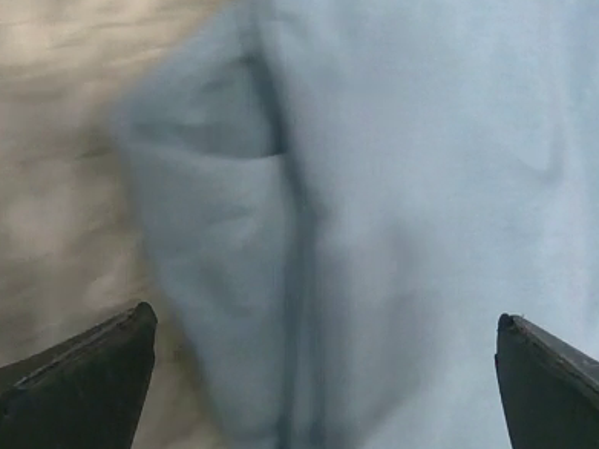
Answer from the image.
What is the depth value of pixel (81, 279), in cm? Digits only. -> 14.7
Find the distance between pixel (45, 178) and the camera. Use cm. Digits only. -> 14.1
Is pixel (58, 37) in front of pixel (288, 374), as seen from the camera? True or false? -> True
